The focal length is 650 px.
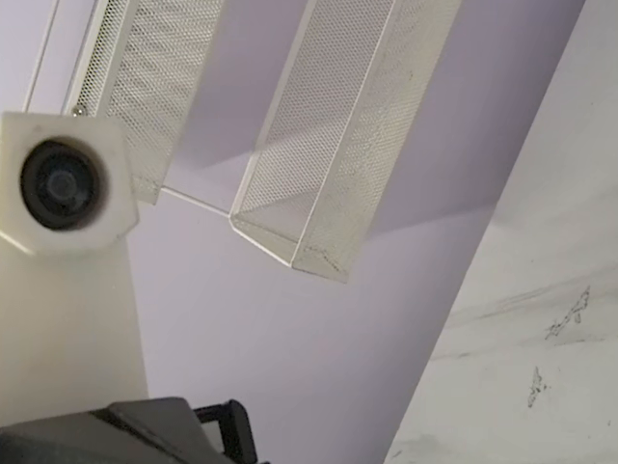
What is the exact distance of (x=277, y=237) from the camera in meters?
0.59

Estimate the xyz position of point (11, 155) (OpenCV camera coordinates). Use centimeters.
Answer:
(-7.0, -1.6, 15.2)

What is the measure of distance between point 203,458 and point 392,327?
58.7cm

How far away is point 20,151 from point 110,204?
24 millimetres

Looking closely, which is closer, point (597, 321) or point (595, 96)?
point (597, 321)

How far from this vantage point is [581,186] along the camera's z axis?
51.7cm

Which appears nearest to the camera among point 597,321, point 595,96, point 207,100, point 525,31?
point 597,321

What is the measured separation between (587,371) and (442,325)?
266mm

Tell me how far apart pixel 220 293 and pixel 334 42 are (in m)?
0.24

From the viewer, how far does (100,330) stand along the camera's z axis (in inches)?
6.59

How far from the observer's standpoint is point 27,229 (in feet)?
0.51

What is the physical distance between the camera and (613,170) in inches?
19.16

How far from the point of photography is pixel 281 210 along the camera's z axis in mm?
615

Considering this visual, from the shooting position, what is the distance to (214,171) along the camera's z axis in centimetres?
62.1

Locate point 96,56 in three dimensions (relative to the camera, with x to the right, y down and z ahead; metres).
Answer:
(-0.187, -0.140, 0.576)

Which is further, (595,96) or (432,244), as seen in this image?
(432,244)

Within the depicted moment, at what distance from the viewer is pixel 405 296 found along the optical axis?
2.237 ft

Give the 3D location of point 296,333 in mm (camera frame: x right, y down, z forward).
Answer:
(-15, 101, 669)

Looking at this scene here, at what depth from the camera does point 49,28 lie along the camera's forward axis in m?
0.57

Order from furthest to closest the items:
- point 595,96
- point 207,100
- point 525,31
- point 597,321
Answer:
point 525,31 → point 207,100 → point 595,96 → point 597,321

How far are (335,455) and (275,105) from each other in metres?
0.35

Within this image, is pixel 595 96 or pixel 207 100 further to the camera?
pixel 207 100

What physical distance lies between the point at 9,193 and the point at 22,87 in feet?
1.59
